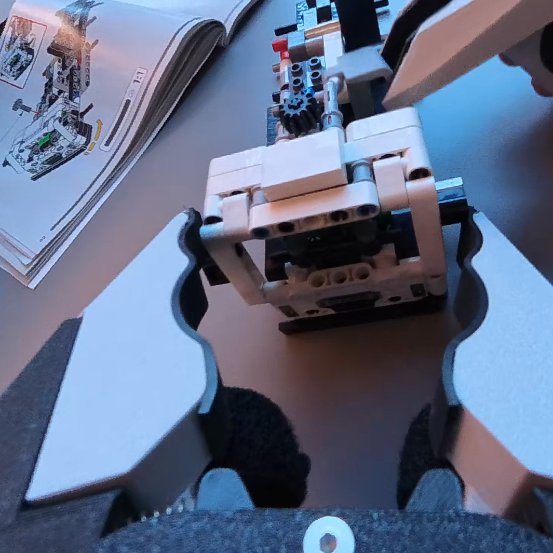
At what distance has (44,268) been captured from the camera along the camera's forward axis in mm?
247

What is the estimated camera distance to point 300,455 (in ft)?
0.51

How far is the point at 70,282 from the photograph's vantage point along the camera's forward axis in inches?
9.27

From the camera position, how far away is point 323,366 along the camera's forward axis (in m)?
0.17

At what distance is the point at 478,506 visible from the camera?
0.07 metres

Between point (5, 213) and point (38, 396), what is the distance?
234mm

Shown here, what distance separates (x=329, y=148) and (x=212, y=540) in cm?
9.5

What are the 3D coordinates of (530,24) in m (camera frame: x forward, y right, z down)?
(0.104, 0.072, -0.071)

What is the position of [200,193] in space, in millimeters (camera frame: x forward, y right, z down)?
(228, -38, -45)

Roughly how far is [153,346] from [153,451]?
23 mm

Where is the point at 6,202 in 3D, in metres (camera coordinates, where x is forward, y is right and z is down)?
(0.279, -0.159, -0.046)

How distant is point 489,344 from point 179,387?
0.193 feet

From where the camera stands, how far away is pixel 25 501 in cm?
6.5

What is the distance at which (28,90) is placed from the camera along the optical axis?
1.030 feet

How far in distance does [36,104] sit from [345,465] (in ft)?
1.00

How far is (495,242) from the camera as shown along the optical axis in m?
0.10

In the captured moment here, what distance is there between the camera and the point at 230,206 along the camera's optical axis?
13.0 cm
